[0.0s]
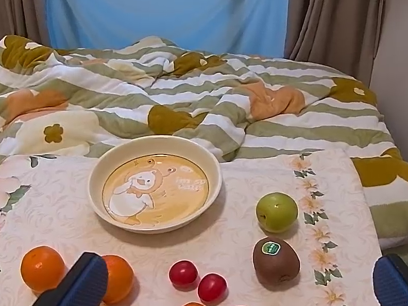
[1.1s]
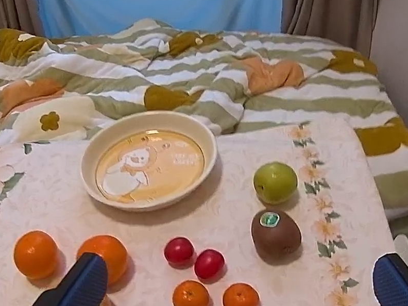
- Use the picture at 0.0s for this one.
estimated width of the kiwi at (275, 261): 51 mm.
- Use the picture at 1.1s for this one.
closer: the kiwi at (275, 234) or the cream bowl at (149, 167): The kiwi.
